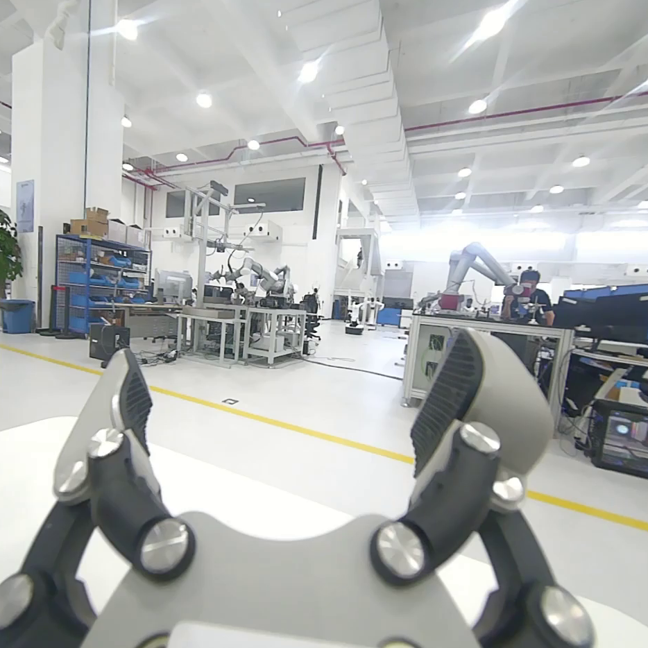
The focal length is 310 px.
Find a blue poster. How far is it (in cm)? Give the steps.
Location: (26, 188)
Edge pixels: (24, 180), (24, 232)
Size in the image = 232 - 180 = 52 px
True size ≈ 71.3 cm
Depth = focal length * true size / size in the image = 310 * 71.3 / 52 = 425.1 cm
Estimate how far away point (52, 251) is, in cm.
444.8
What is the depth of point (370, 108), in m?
4.351
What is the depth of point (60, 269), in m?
4.584
